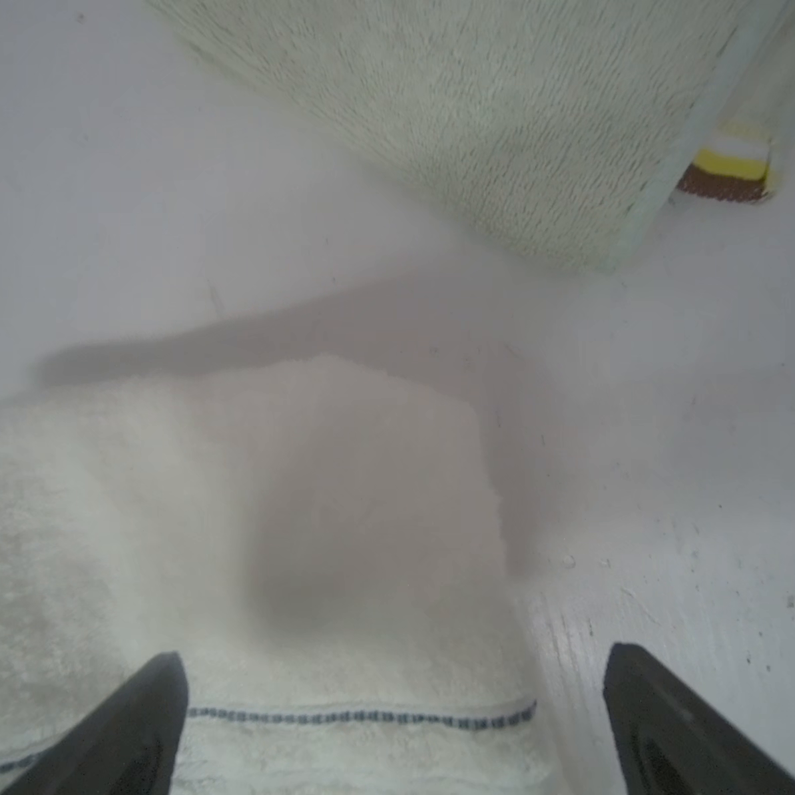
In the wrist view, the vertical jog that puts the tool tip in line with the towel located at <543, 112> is 0.099 metres up.
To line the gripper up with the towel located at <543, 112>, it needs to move 0.052 metres to the right.
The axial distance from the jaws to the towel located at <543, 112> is 0.082 metres.
